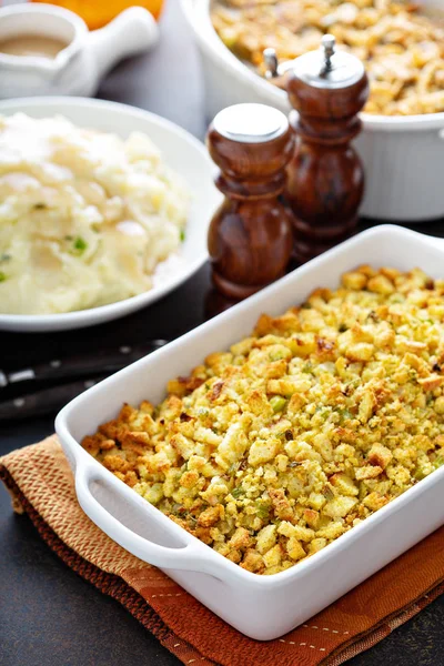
I want to know how far the casserole dish handle located at <131, 537> is from the spot at pixel <181, 412>. Answer: Somewhere around 0.123 m.
Could you tell me how far apart the wooden pepper grinder located at <324, 145> and the spot at pixel <8, 363> really are? Answer: They're about 0.279 m apart.
Distance from camera: which is greater, the casserole dish handle located at <131, 537> or the wooden pepper grinder located at <324, 145>? Answer: The wooden pepper grinder lies farther out.
Determine the distance from the spot at pixel <244, 484> to the gravy boat handle located at <123, 38>. Answer: Around 0.530 m.
distance from camera to the spot at pixel <181, 412>? Answer: Roughly 0.922 m.
Guess how far the spot at pixel <244, 484> is from the lens. Answer: 0.875 m from the camera.
